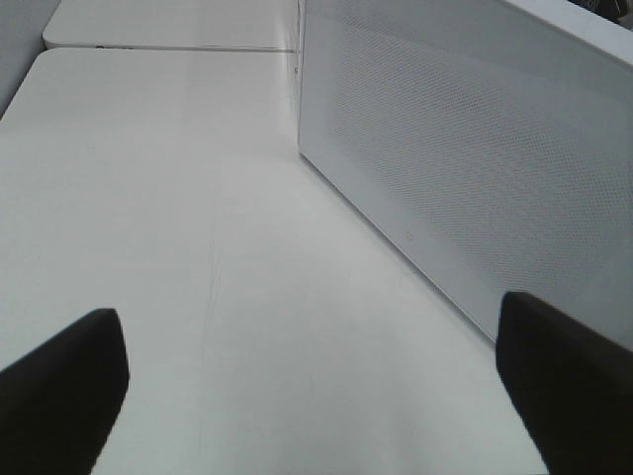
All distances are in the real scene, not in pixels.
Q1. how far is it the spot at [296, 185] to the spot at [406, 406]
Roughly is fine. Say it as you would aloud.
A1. Twenty-five centimetres.

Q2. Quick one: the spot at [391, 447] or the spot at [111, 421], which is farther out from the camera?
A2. The spot at [391, 447].

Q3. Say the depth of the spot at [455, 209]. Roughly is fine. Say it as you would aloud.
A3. Thirty-six centimetres.

